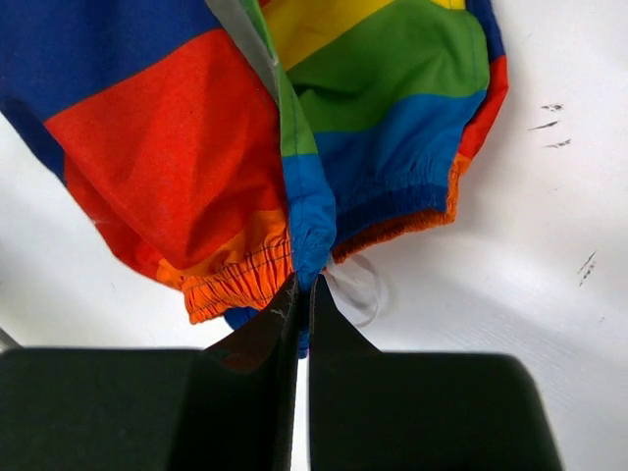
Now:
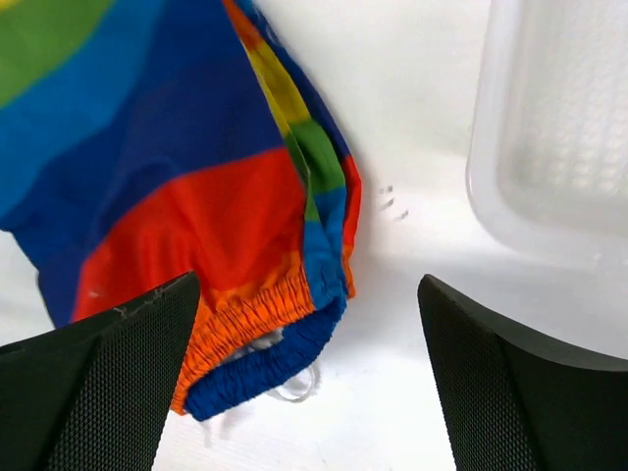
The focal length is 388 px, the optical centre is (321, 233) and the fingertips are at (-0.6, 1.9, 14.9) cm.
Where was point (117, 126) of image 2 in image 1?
out of view
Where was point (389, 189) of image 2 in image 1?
[554, 107]
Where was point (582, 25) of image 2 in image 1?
out of view
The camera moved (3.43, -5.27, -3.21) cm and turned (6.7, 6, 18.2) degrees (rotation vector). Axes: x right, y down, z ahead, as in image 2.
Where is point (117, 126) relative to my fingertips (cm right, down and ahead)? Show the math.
Same point in image 1: out of view, so can't triangulate
Depth by eye: about 31.0 cm
Right of the camera: about -16.5 cm
Down from the camera: about -8.7 cm
Offset = (right, down, depth) - fingertips = (-16.5, -8.7, 31.0) - (-0.6, 1.9, 14.9) = (-15.9, -10.6, 16.1) cm
Is that point where the fingertips would close? no
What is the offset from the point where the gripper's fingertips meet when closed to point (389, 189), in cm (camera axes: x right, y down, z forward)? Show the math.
Same point in image 1: (554, 107)
Lens distortion: small
With the camera's turn undone = (554, 107) rotated by (-6.7, -6, -18.2) degrees = (456, 106)
Shift in y = 106 - 189 = -83 px
Pixels from centre = 106 - 233 = -127 px
Depth = (focal length * move down - pixels from centre * move ahead) / shift = (388 * (-5.27) - (-127) * (-3.21)) / (-83) = (-2044.76 - 407.67) / (-83) = -2452.43 / (-83) = 29.5 cm
Right of the camera = (x - centre x) * depth / focal length = (389 - 321) * 29.5 / 388 = 5.2 cm
Down from the camera = (y - centre y) * depth / focal length = (189 - 233) * 29.5 / 388 = -3.3 cm
Offset = (right, down, depth) - fingertips = (5.2, -3.3, 29.5) - (-0.6, 1.9, 14.9) = (5.8, -5.2, 14.6) cm
Is that point where the fingertips would close? no
